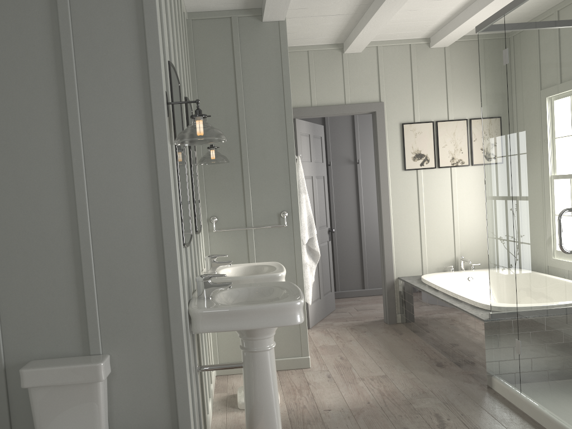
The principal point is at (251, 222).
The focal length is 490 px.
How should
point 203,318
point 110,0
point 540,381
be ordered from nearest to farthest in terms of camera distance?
1. point 110,0
2. point 203,318
3. point 540,381

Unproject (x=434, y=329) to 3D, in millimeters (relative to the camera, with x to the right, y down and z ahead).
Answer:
(1519, 892, 4090)

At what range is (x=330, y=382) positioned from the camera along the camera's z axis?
140 inches

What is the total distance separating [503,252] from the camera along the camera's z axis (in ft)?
10.0

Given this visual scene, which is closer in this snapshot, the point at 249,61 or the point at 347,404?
the point at 347,404

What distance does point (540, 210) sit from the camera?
2644 mm

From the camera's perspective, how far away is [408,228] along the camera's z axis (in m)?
4.90

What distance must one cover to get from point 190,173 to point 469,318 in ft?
7.12

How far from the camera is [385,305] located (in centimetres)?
496

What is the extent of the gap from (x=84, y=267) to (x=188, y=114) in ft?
4.41

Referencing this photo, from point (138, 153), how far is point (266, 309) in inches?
34.6

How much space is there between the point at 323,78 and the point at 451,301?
2.39m

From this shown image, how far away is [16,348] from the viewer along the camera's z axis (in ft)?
6.68

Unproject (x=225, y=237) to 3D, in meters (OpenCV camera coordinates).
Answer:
(-0.20, 0.11, 3.81)

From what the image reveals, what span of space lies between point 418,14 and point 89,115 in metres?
3.23

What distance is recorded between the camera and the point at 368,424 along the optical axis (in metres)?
2.90

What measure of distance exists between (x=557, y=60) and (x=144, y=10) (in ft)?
6.49

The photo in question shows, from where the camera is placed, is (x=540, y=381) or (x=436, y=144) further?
(x=436, y=144)

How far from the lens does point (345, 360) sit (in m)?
3.99

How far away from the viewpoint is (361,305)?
5802mm

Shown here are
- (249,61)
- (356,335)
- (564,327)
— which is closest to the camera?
(564,327)

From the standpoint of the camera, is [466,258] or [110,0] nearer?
[110,0]

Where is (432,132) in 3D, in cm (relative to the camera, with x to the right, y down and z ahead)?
(178, -88, 484)
